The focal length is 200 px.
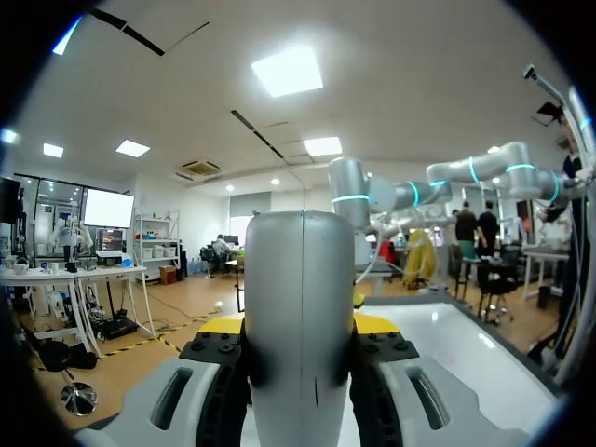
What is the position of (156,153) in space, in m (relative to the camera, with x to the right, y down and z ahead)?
(-2.694, -1.431, 2.706)

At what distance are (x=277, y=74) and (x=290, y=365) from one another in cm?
205.9

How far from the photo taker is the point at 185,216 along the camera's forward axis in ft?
15.029

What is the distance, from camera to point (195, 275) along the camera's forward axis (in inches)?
183.81

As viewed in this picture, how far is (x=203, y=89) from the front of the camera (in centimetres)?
155.0

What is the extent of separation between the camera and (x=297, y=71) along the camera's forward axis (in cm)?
140.6

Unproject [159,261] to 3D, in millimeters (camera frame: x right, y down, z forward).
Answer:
(-3364, 724, 3722)

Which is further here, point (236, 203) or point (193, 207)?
point (236, 203)

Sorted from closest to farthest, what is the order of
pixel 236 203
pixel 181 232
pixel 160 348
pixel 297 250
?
pixel 297 250 → pixel 160 348 → pixel 181 232 → pixel 236 203

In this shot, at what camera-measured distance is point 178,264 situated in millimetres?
4099

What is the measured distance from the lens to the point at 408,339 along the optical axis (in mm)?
380

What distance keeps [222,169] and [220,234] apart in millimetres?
2233

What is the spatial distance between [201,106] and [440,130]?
11.288ft

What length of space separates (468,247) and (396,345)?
8.761 ft

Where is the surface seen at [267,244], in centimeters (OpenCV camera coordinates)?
(-1.4, 0.6, 7.7)

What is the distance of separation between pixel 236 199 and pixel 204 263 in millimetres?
2090

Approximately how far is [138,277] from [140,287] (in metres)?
0.452

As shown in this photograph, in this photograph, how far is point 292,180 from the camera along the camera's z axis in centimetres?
479.3

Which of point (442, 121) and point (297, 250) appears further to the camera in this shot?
point (442, 121)

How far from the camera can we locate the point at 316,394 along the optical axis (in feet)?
0.212

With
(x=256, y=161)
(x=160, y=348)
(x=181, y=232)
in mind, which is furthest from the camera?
(x=181, y=232)

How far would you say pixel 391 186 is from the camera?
0.534 meters

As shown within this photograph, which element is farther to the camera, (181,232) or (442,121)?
(181,232)
